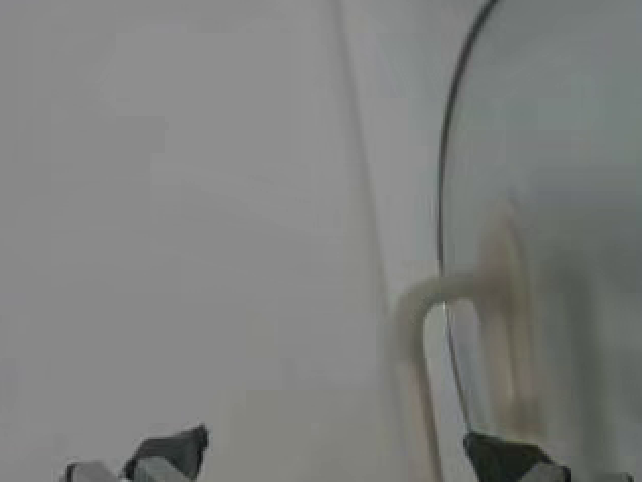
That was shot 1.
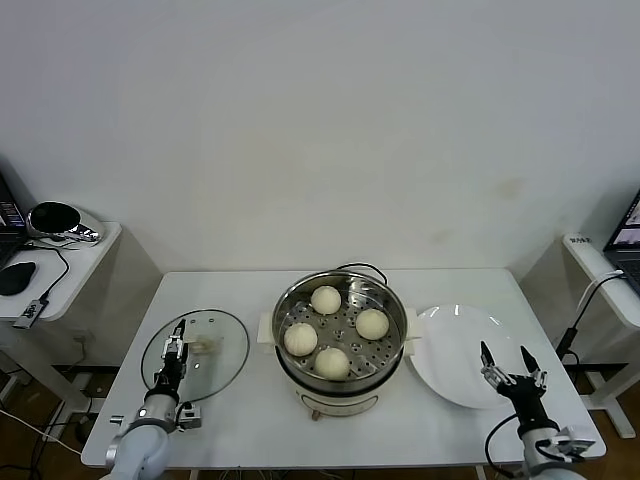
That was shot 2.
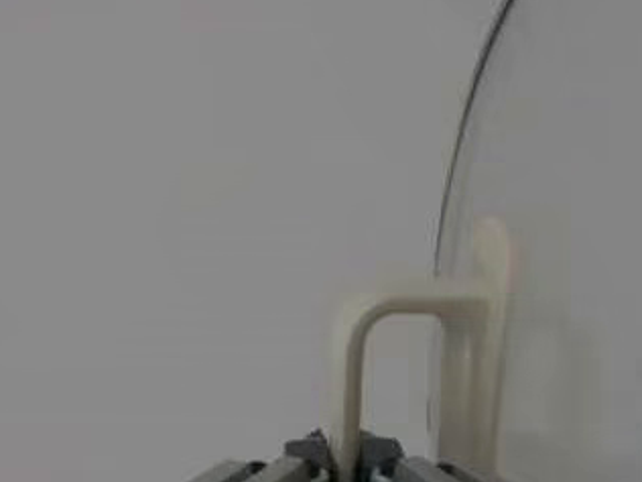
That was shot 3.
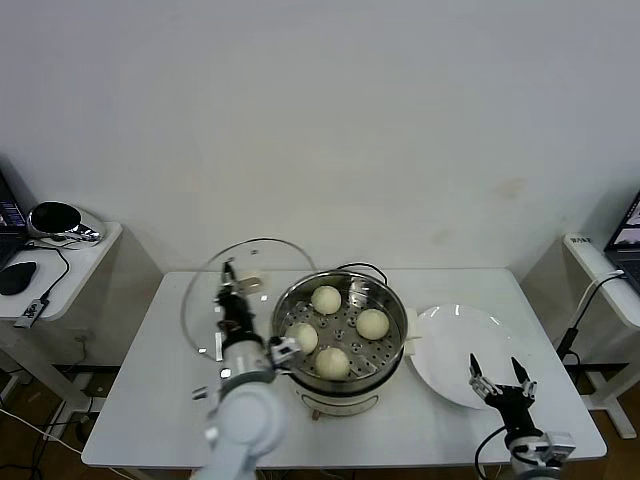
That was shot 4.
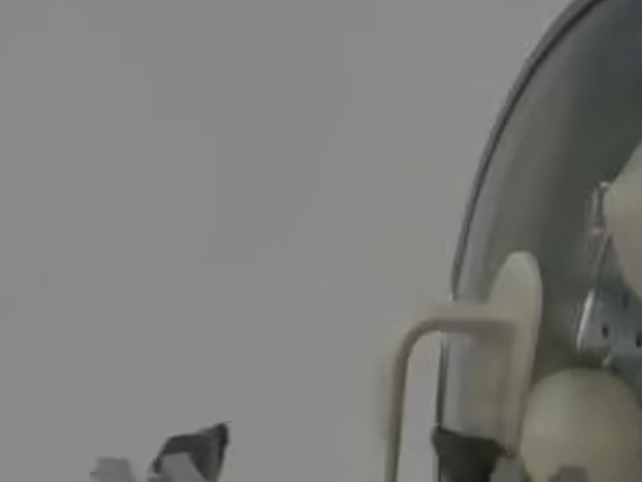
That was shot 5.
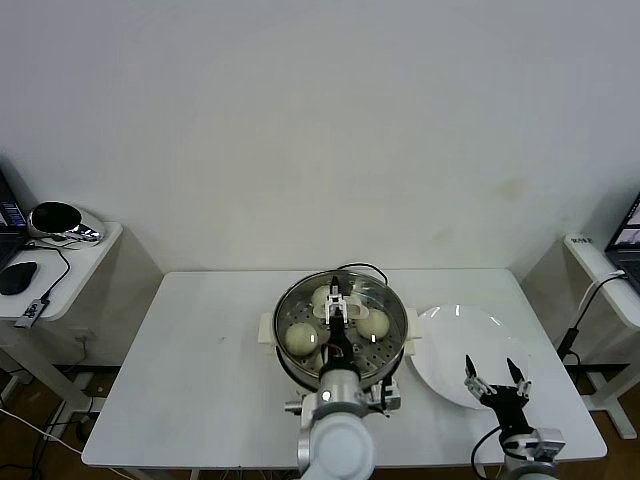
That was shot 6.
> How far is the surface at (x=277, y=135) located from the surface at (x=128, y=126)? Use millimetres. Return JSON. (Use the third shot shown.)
{"value_mm": 124}
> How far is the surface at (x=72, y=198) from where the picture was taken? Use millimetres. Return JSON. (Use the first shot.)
{"value_mm": 511}
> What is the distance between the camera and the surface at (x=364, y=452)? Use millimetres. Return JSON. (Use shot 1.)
{"value_mm": 565}
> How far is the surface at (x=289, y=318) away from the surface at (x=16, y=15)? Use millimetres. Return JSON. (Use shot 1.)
{"value_mm": 304}
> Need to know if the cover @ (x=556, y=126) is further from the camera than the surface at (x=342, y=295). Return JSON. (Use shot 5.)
{"value": false}
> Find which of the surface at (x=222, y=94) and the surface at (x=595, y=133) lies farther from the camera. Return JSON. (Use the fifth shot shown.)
{"value": "surface at (x=222, y=94)"}
